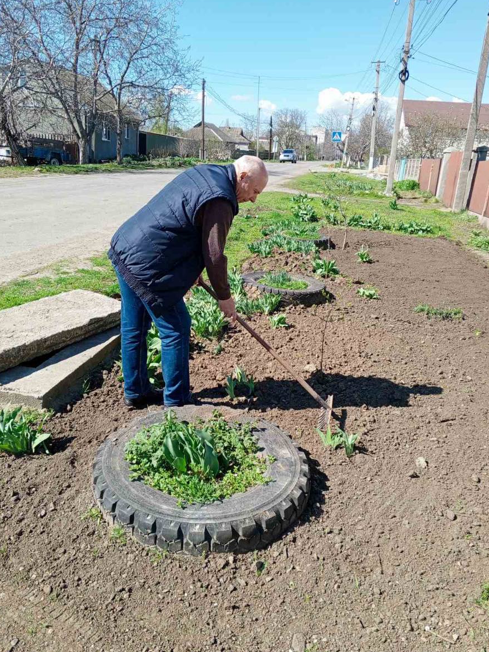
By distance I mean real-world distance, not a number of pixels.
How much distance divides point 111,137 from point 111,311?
138 feet

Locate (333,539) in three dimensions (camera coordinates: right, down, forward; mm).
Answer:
(420, 1006, 2381)

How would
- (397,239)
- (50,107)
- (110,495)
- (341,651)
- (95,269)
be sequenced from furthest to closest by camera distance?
1. (50,107)
2. (397,239)
3. (95,269)
4. (110,495)
5. (341,651)

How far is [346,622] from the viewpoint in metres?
2.00

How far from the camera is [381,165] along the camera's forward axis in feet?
144

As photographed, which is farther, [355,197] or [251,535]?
[355,197]

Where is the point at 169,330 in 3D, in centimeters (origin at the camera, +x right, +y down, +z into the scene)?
(-46, 3, 308)

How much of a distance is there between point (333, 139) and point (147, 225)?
36535 millimetres

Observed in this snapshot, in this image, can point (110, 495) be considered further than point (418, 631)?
Yes

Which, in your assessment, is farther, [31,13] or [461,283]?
[31,13]

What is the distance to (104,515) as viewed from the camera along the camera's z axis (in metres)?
2.36

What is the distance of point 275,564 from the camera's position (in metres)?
2.23

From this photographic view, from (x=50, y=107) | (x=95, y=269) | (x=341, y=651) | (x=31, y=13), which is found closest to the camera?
(x=341, y=651)

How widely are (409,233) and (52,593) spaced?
1065cm

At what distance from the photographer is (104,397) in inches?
136

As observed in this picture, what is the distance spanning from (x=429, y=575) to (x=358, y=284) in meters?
4.80

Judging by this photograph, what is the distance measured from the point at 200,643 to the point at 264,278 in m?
4.43

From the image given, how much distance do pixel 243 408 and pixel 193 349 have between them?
3.36 feet

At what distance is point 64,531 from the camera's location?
233 centimetres

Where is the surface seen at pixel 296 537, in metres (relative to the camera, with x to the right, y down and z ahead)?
(0.24, 0.99, 2.36)

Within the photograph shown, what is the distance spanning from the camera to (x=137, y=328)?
10.5ft

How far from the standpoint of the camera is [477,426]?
3396 mm

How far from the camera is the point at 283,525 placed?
2337 millimetres
